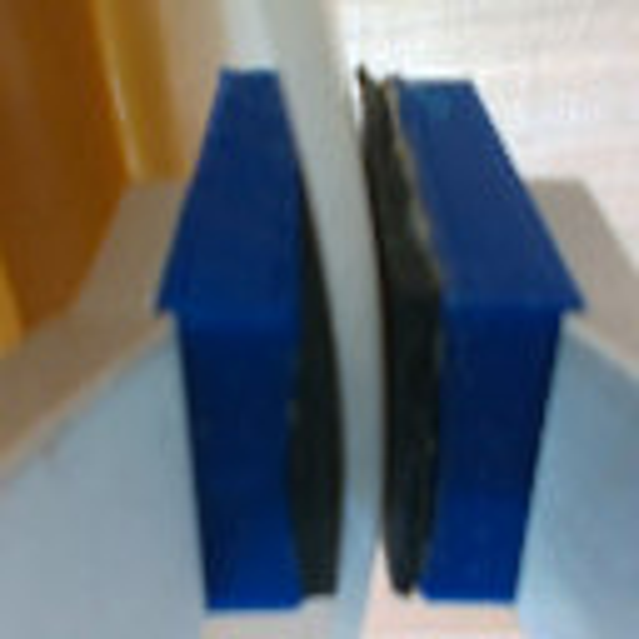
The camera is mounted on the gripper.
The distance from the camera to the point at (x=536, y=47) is 7.3 inches.
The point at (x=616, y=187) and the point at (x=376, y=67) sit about 3.3 inches from each other.
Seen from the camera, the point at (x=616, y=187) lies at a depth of 7.9 inches.
